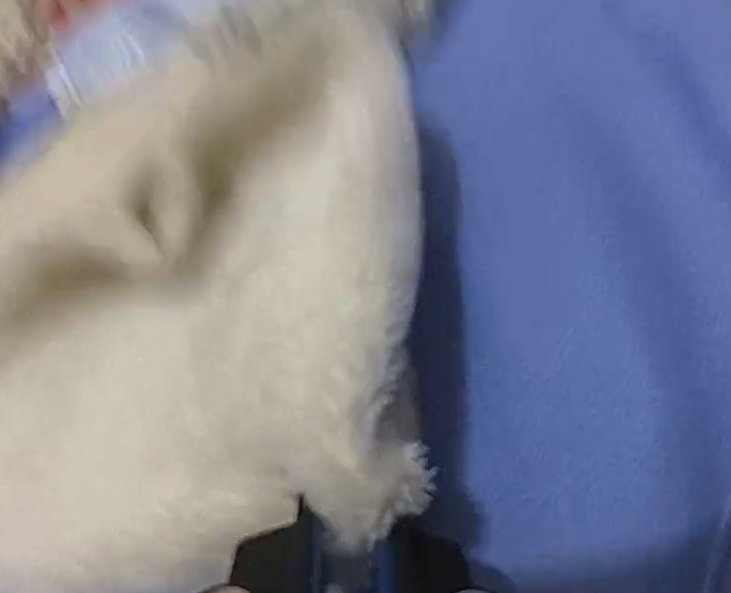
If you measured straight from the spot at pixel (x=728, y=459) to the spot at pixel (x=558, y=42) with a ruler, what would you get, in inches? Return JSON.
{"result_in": 6.6}
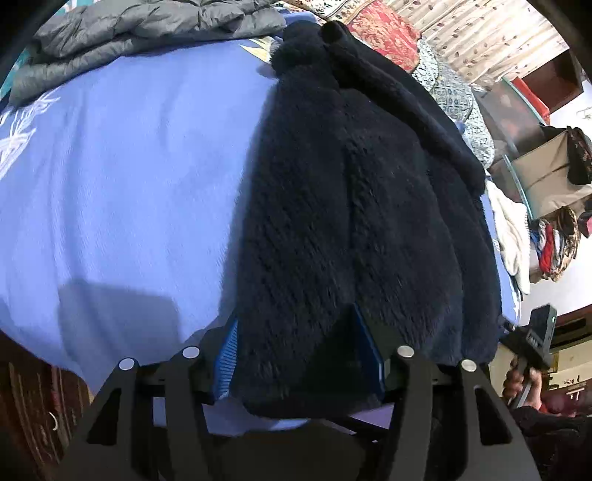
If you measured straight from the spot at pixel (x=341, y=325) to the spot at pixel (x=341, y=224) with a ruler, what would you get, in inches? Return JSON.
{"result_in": 2.2}
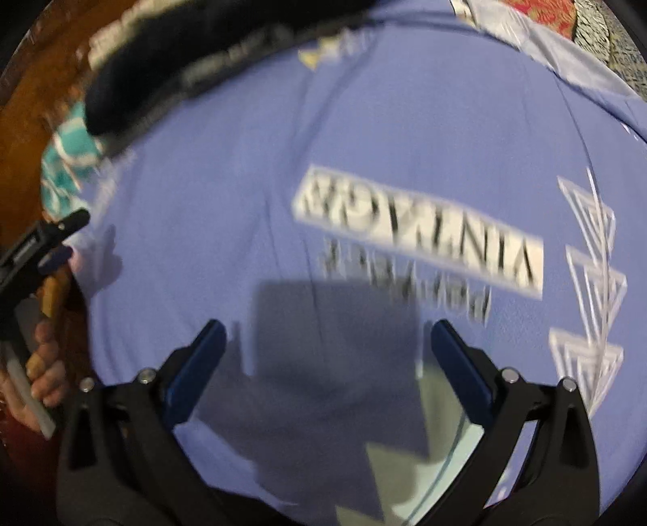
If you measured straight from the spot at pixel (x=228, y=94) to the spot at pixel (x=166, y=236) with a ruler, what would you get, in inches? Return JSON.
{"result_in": 8.1}
